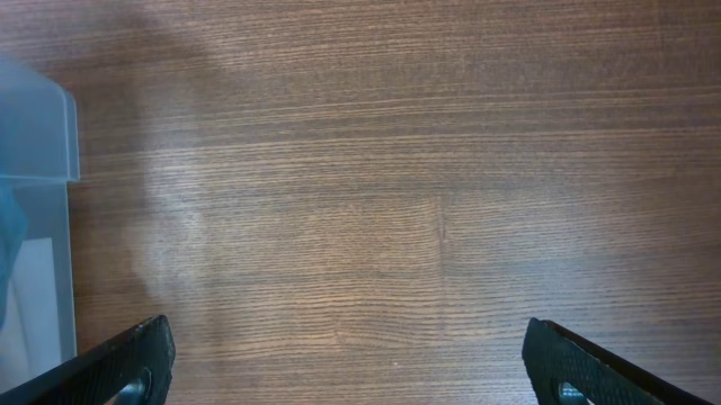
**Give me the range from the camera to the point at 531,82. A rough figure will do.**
Roughly 26 centimeters.

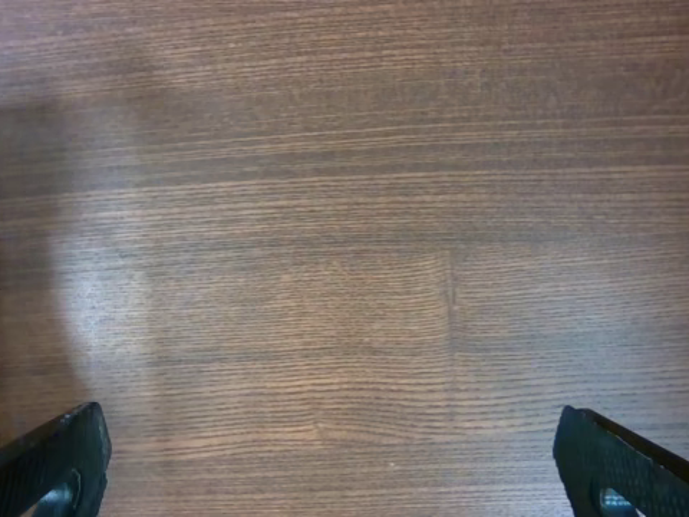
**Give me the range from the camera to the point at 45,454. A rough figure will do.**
Roughly 7 centimeters.

